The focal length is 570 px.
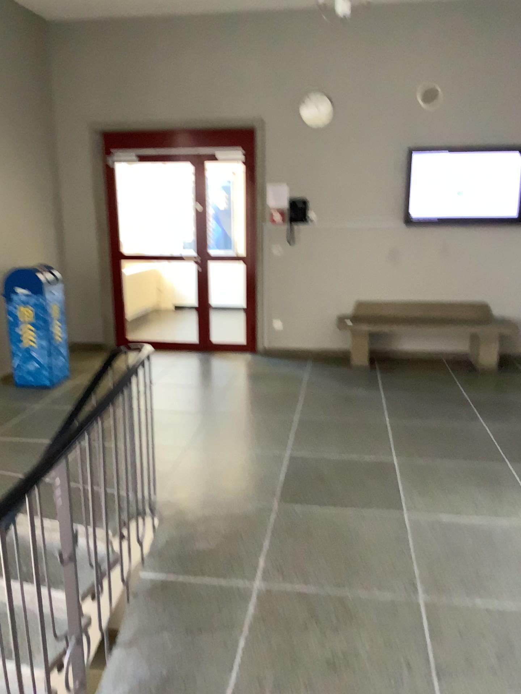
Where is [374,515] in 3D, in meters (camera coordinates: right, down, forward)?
(0.60, 0.92, 3.00)

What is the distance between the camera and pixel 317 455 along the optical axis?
3.70 metres

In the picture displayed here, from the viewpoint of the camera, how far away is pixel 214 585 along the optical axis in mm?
2438

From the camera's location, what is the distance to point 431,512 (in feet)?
9.93

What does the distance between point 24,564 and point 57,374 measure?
106 inches

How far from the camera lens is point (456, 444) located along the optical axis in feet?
12.8

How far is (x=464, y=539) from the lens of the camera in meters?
2.79

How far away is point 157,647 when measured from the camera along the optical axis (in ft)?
6.90

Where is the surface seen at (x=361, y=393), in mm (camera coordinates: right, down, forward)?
(853, 452, 4820)

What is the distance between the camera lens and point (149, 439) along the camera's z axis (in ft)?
9.28

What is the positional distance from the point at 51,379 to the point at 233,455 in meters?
1.98

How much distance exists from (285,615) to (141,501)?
0.85 meters

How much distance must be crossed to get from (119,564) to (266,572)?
65 centimetres

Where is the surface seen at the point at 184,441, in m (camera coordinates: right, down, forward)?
(-0.51, 0.70, 3.93)

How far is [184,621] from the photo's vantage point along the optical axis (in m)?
2.23

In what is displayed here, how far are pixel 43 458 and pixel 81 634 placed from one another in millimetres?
655

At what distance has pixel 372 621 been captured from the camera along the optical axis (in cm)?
223

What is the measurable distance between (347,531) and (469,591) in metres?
0.64
